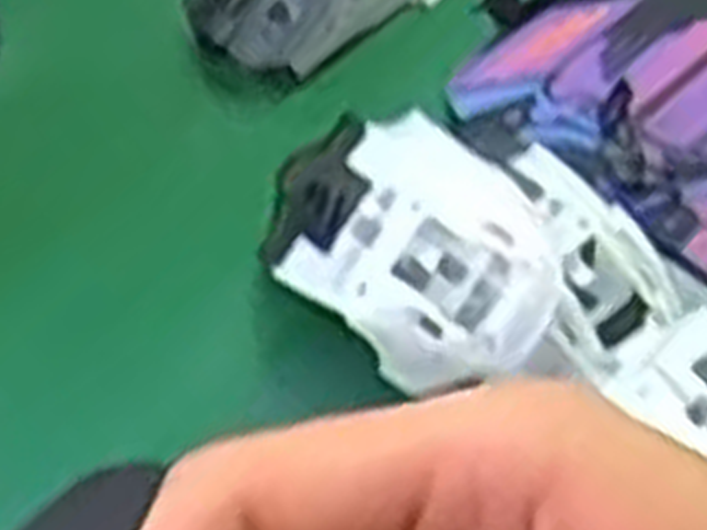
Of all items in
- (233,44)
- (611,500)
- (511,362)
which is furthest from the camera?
(233,44)

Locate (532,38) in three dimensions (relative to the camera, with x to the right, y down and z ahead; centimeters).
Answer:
(6.4, -8.2, 62.8)

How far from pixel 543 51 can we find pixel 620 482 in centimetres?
39.3

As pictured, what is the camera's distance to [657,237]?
55.1 cm

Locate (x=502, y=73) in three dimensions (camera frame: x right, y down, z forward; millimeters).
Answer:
(53, -69, 625)

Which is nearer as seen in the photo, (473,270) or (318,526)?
(318,526)

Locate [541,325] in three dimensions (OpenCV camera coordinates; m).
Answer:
(0.054, 0.017, 0.499)

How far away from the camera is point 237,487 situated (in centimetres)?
24.5

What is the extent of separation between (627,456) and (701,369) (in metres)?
0.244

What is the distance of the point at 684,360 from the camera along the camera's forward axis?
0.486 meters

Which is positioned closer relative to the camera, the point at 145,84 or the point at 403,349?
the point at 403,349

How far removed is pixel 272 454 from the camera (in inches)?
9.78

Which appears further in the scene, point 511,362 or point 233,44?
point 233,44

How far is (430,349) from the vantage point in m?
0.500

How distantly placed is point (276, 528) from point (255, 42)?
399 millimetres

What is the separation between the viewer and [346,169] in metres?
0.522

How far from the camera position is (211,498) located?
24.3 centimetres

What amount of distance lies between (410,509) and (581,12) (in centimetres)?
40.4

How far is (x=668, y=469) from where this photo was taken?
0.805ft

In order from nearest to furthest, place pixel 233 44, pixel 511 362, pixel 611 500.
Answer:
pixel 611 500 → pixel 511 362 → pixel 233 44

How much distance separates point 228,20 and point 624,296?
0.621 feet

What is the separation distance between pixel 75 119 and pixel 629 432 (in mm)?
439

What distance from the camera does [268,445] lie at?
24.9cm
